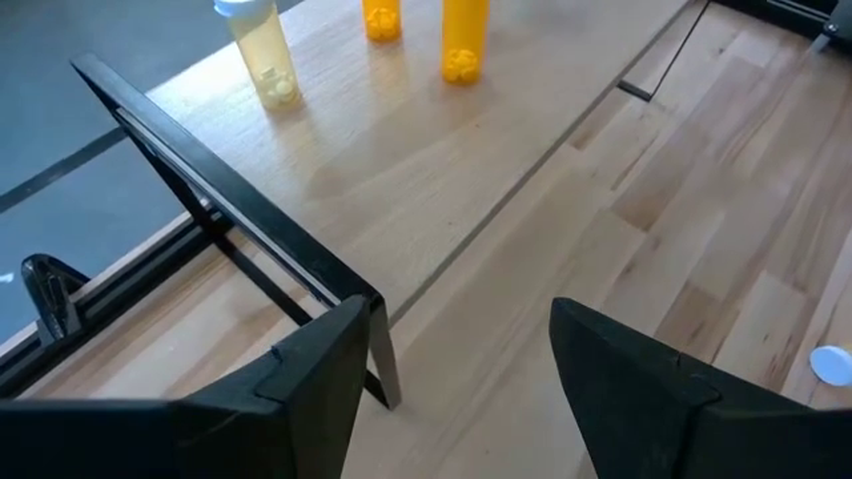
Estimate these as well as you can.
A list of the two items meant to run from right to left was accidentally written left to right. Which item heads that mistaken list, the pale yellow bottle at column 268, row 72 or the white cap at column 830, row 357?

the pale yellow bottle

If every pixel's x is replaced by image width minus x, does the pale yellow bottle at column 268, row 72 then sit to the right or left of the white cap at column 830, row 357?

right

